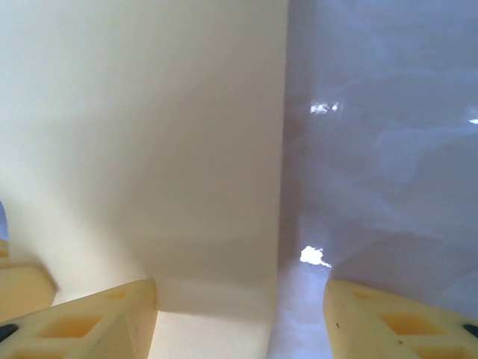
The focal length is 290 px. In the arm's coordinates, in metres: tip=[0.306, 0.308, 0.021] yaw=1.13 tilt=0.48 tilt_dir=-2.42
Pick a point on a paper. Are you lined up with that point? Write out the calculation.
Paper: pixel (149, 134)
Spot straight below the gripper: (251, 280)
Offset right in the picture ≈ -0.033 m
Offset up in the picture ≈ 0.049 m
Picture right, in the arm's axes = (cos(yaw), sin(yaw)) = (cos(1.13), sin(1.13)) = (0.427, 0.904)
Picture up, in the arm's axes = (-sin(yaw), cos(yaw)) = (-0.904, 0.427)
Move = offset right × picture right + offset up × picture up = -0.033 × (0.427, 0.904) + 0.049 × (-0.904, 0.427) = (-0.058, -0.009) m
Target = tip + move = (0.306, 0.308) + (-0.058, -0.009) = (0.248, 0.299) m
Distance to move = √((-0.058)² + (-0.009)²) = 0.059 m
Lined up (within 0.02 m)? 0.059 ≥ 0.02, so no
